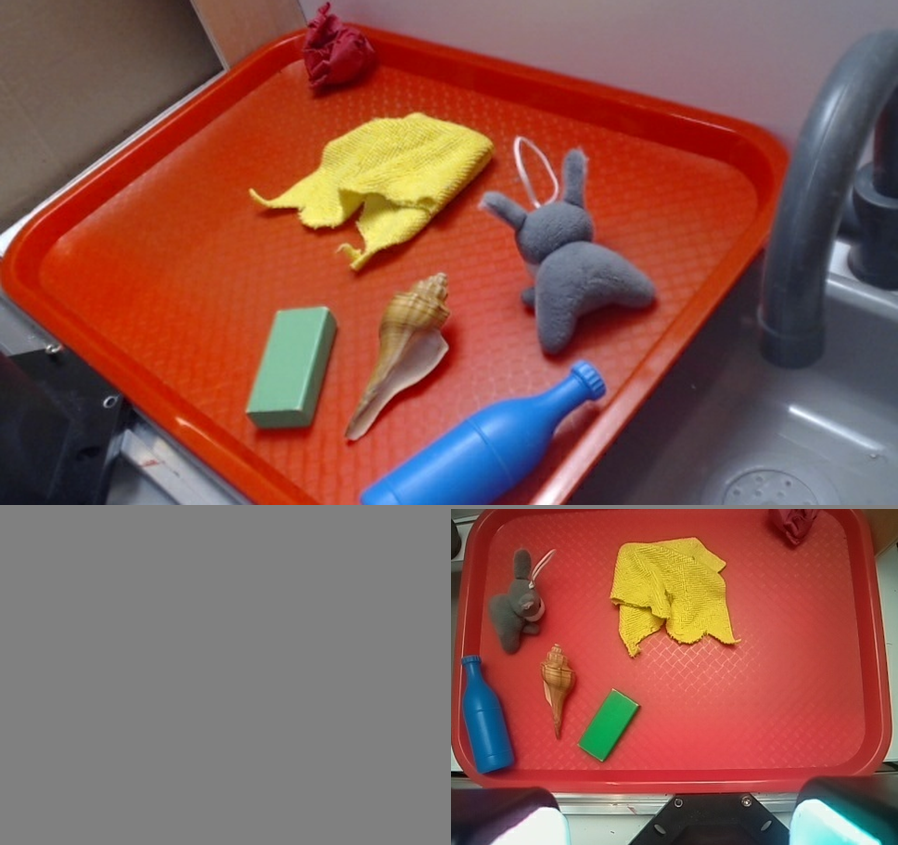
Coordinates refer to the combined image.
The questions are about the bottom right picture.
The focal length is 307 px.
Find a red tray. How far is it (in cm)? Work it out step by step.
Position in the image: (805, 710)
Edges: (457, 639), (883, 635)
Apparent size = sqrt((883 - 457)^2 + (639 - 635)^2) = 426 px
Physical size: about 42.4 cm
Distance from the camera = focal length * physical size / apparent size = 307 * 42.4 / 426 = 30.6 cm
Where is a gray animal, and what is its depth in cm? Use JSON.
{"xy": [515, 610], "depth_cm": 27.7}
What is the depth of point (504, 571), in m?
0.313
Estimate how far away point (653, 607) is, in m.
0.287
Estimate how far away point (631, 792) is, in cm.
28.1
